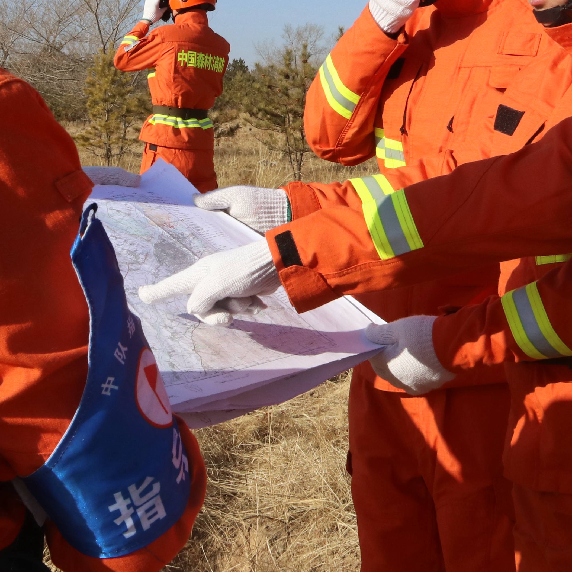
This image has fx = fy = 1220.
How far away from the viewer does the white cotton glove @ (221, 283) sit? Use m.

1.50 m from the camera.

